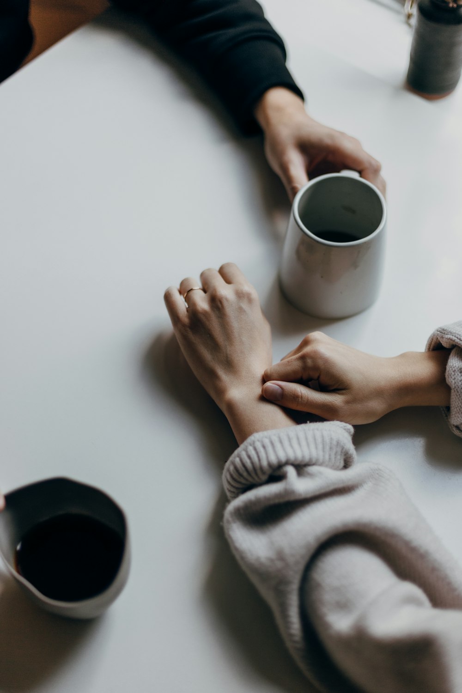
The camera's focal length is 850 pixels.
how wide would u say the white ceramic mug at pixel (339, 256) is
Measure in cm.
8.4
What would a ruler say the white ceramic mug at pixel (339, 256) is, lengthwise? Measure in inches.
4.9
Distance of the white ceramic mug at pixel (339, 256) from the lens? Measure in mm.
669
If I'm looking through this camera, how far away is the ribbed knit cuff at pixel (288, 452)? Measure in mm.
619
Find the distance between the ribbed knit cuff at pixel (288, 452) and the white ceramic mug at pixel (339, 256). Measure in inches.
6.4
